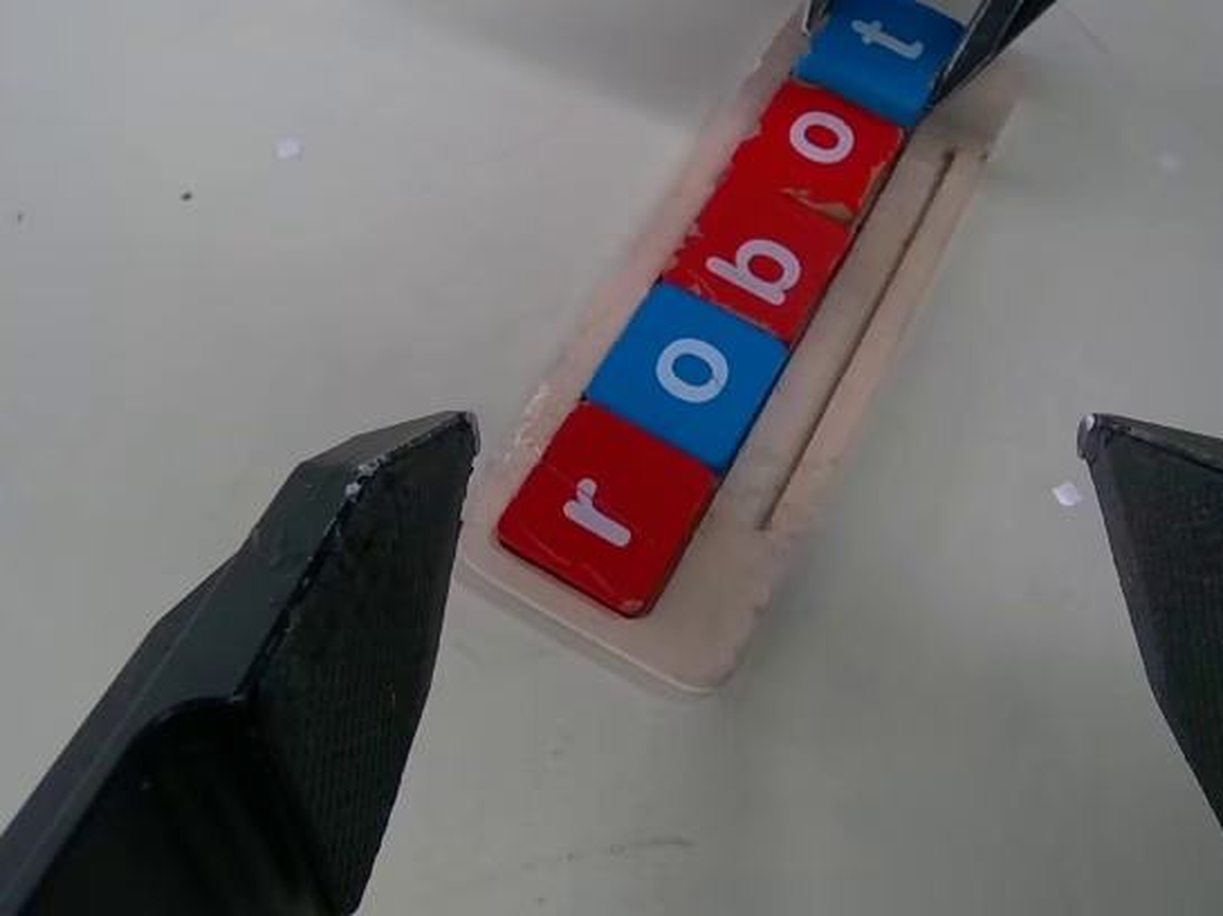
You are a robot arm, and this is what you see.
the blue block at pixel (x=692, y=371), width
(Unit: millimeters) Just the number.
31
